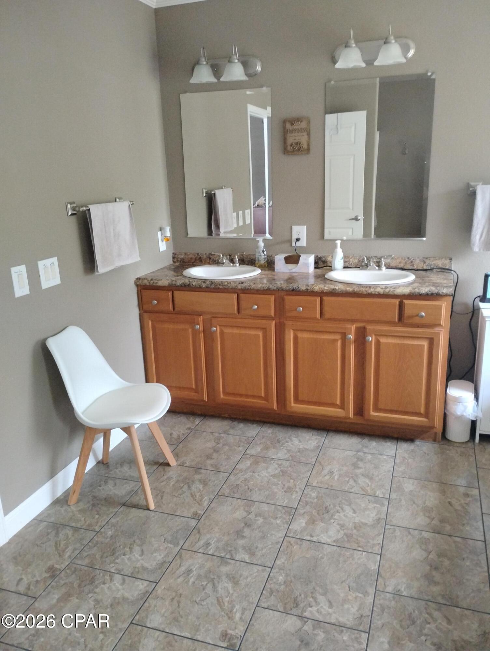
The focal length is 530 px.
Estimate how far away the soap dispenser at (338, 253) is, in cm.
330.1
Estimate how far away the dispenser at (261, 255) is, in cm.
342.5
